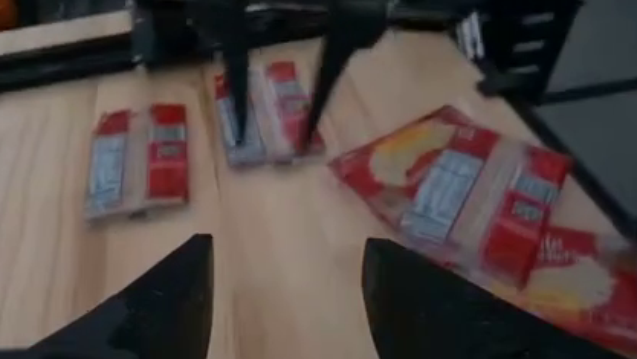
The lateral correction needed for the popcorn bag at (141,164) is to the left.
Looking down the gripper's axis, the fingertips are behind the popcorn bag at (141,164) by 39.8 centimeters.
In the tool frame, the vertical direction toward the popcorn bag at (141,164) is down.
